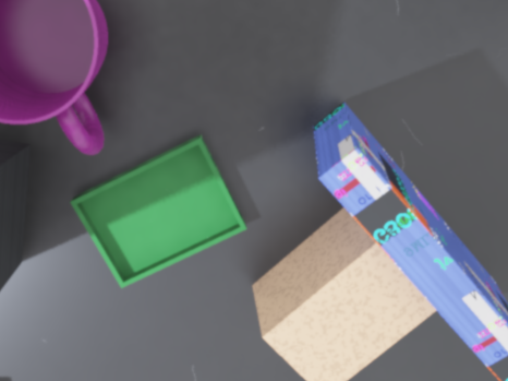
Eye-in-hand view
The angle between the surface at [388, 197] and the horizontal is 10°.
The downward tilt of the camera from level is 74°.
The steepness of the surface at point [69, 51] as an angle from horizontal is 0°.
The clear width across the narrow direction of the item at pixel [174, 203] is 6.0cm.
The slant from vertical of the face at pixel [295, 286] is 0°.
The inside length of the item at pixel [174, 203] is 8.6cm.
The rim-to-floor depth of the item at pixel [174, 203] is 0.9cm.
